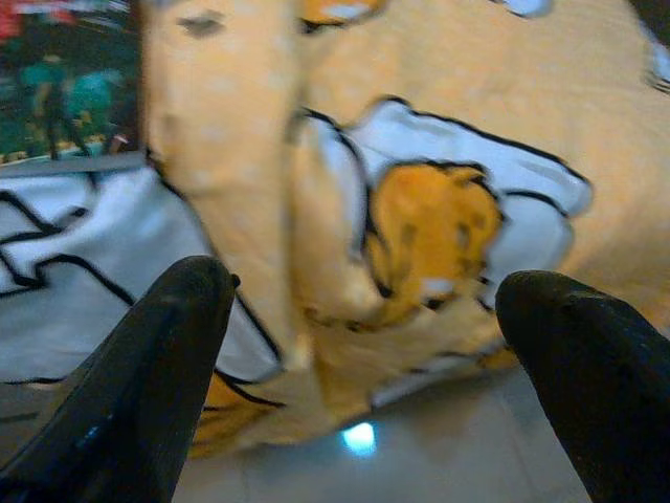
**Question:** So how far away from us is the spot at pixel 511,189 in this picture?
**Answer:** Estimated at 35.3 cm.

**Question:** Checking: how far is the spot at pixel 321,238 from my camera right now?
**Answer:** Maybe 26.3 cm.

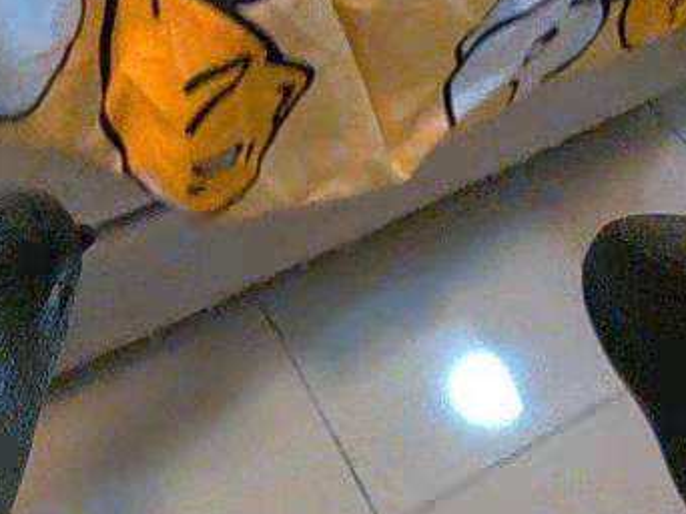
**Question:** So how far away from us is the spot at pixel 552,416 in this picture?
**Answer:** Estimated at 81.6 cm.

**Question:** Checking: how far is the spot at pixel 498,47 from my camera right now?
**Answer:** Maybe 52.5 cm.

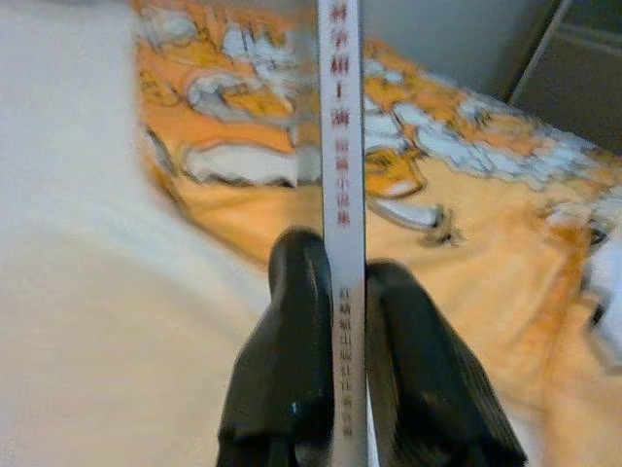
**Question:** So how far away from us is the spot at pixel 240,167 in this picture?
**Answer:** Estimated at 36.8 cm.

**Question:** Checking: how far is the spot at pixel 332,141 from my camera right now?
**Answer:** Maybe 8.4 cm.

